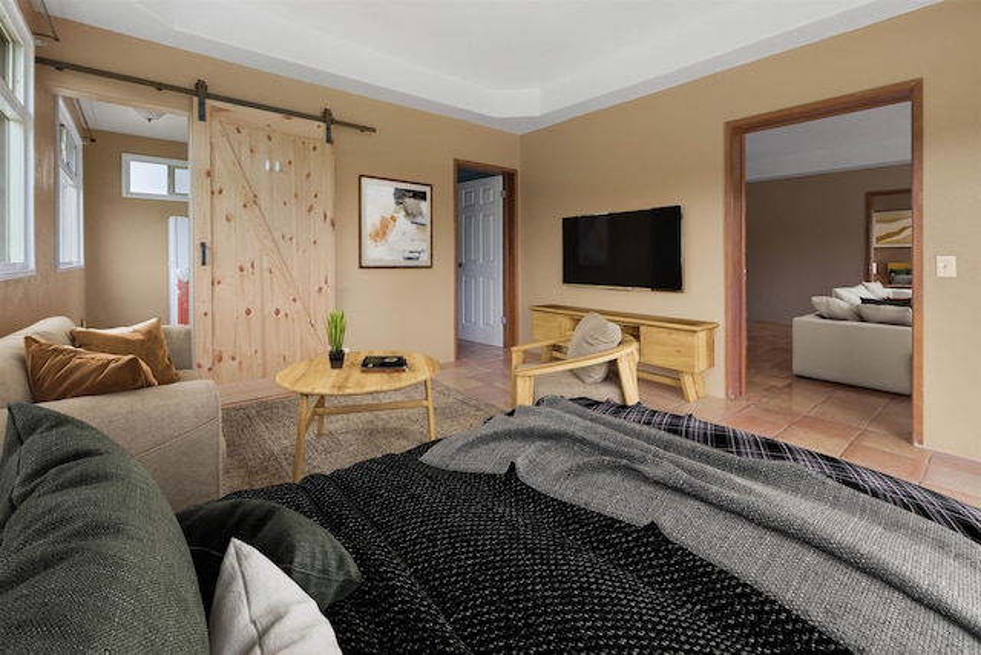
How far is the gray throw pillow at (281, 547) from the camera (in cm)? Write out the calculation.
Opposite edges: (191, 557), (351, 555)
Physical size ≈ 24.4 cm
Size in the image = sqrt((351 - 191)^2 + (557 - 555)^2) = 160 px
Focal length ≈ 500 px
Distance = focal length * physical size / size in the image = 500 * 24.4 / 160 = 76.2 cm
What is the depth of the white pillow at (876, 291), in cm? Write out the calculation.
Opposite edges: (861, 285), (891, 296)
Physical size ≈ 38.6 cm
Size in the image = sqrt((891 - 861)^2 + (296 - 285)^2) = 32 px
Distance = focal length * physical size / size in the image = 500 * 38.6 / 32 = 603.1 cm
